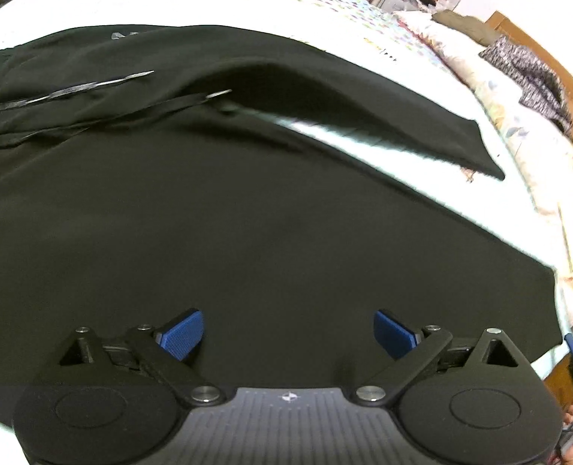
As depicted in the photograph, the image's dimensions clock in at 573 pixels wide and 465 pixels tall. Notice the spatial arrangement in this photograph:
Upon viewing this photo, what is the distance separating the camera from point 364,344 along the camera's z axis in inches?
7.59

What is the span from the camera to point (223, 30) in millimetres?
324

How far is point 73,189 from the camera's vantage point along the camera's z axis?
0.16 m

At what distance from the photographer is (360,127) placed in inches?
12.65

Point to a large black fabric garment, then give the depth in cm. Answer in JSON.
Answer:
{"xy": [247, 219], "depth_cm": 20.6}

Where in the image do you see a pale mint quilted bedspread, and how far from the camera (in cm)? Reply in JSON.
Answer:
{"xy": [526, 219], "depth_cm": 48.5}

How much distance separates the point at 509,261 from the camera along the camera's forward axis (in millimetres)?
349

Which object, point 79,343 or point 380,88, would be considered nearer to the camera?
point 79,343

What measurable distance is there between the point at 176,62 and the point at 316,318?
0.30m

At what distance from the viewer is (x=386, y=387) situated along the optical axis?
0.196 ft

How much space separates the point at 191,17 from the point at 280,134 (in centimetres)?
36.1

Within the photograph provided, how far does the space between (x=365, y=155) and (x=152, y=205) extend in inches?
9.48

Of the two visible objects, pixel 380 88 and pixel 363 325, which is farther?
pixel 380 88

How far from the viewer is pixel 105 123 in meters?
0.19

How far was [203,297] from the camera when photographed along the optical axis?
16.8cm

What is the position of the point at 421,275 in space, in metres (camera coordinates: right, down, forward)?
(0.134, 0.042, 0.254)

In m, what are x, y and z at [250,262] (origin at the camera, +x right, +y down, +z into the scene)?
(-0.025, 0.021, 0.191)

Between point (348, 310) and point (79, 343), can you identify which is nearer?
point (79, 343)

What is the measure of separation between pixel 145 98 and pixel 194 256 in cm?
14.5
